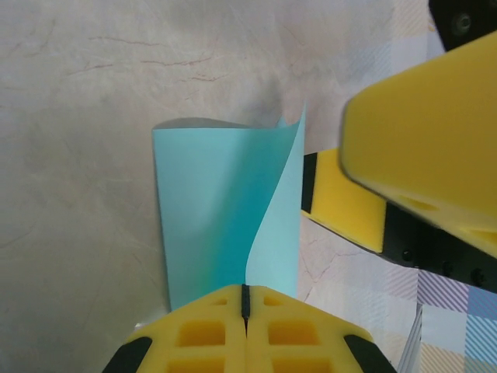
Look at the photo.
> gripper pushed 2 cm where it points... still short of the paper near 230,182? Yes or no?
Yes
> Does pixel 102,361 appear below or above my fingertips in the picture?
Below
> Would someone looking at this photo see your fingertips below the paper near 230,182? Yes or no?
Yes
